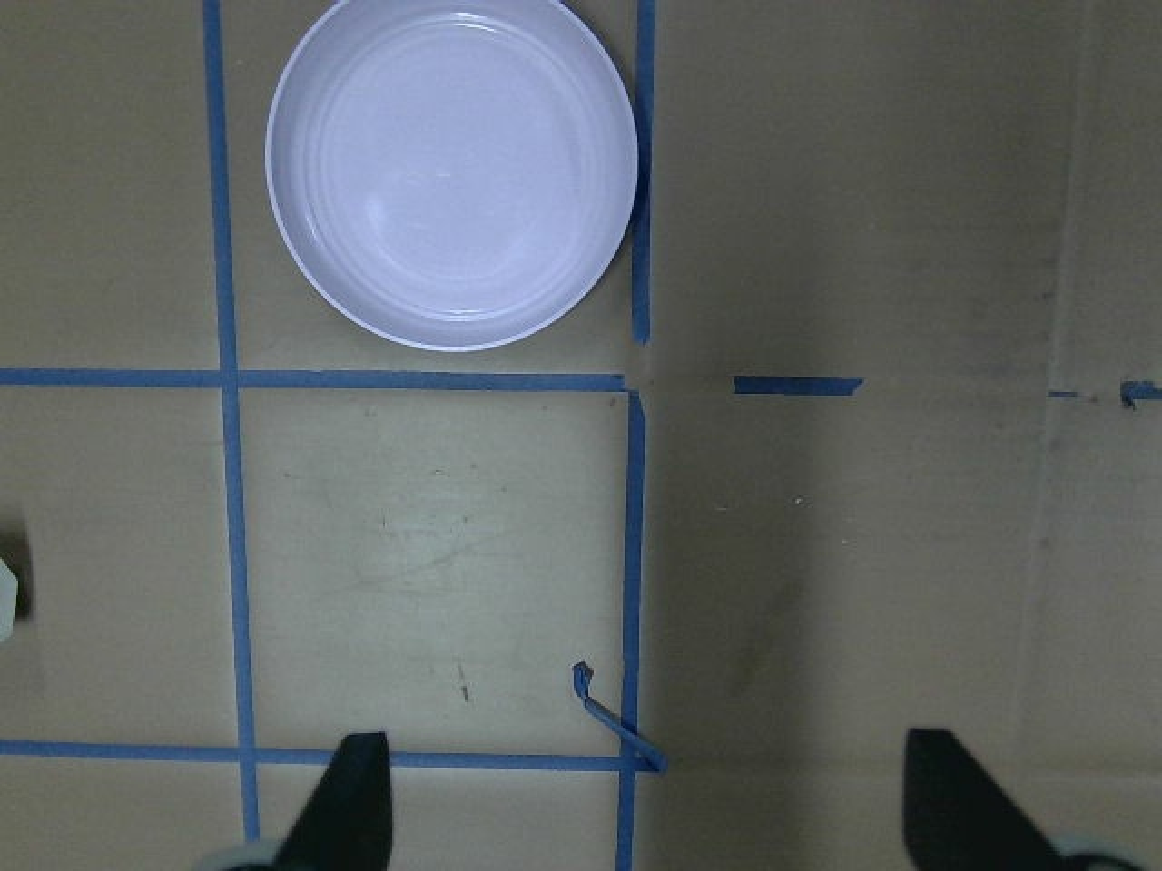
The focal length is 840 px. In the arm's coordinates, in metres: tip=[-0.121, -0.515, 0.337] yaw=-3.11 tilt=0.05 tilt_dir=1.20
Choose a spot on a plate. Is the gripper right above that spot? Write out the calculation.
Plate: at (454, 140)
Where the gripper would land: (617, 449)
Offset right in the image ≈ -0.090 m
Offset up in the image ≈ 0.175 m
Image right, in the arm's axes = (cos(yaw), sin(yaw)) = (cos(-3.11), sin(-3.11)) = (-1.000, -0.032)
Image up, in the arm's axes = (-sin(yaw), cos(yaw)) = (0.032, -1.000)
Move = offset right * image right + offset up * image up = -0.090 * (-1.000, -0.032) + 0.175 * (0.032, -1.000) = (0.096, -0.172) m
New position = tip + move = (-0.121, -0.515) + (0.096, -0.172) = (-0.025, -0.687) m
Length of the move = sqrt(0.096^2 + (-0.172)^2) = 0.197 m
Lined up (within 0.02 m)? 0.197 >= 0.02, so no
